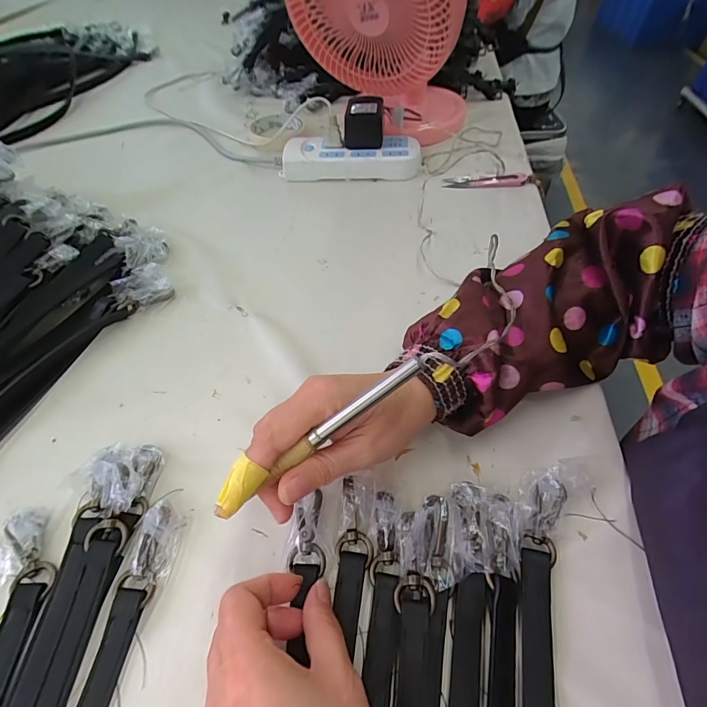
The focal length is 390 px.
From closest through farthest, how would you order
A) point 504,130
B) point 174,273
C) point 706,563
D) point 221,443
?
1. point 706,563
2. point 221,443
3. point 174,273
4. point 504,130

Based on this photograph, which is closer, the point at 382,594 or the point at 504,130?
the point at 382,594

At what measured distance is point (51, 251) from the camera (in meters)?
0.374

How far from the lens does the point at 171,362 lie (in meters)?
0.344

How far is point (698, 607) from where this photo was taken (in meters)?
0.185

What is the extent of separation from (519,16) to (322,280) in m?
0.967

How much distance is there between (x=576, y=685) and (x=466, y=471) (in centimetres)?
12.0

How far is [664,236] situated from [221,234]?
1.424ft

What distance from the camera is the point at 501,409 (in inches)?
10.47

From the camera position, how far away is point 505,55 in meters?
1.007

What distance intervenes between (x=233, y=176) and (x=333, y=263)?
0.840 feet

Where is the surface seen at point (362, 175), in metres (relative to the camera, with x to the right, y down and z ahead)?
(0.012, -0.239, 0.522)

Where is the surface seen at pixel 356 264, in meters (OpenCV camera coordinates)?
(0.003, -0.098, 0.427)

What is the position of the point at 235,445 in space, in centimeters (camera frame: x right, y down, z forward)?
(-8.9, 6.9, 29.3)

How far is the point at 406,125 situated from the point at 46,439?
56.7 centimetres

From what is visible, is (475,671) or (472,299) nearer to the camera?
(475,671)

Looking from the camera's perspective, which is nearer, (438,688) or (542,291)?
(438,688)

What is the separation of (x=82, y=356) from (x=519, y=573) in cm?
39.1

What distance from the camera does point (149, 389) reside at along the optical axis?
0.326 metres

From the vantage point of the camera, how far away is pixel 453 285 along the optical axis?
390mm

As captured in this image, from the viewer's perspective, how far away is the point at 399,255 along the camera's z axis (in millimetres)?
431

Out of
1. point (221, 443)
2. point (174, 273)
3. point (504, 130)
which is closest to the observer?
point (221, 443)

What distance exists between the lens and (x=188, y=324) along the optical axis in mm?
373
